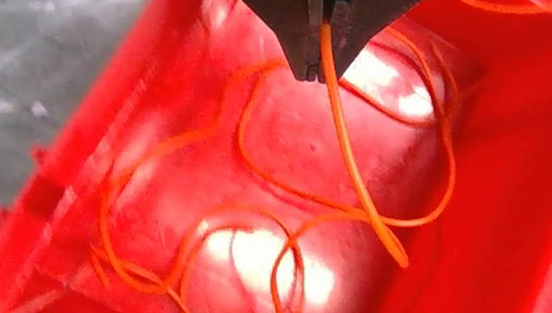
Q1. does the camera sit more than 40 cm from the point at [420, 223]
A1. no

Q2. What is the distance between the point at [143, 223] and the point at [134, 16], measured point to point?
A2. about 7.2 cm

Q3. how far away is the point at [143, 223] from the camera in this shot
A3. about 19.0 cm

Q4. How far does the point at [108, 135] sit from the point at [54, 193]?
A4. about 1.6 cm

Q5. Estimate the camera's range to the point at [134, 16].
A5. about 20.1 cm

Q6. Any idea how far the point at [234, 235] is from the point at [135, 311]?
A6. about 3.9 cm

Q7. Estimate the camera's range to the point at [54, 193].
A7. about 11.8 cm

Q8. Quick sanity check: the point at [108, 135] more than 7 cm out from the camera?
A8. yes

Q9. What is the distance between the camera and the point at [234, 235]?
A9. about 19.5 cm

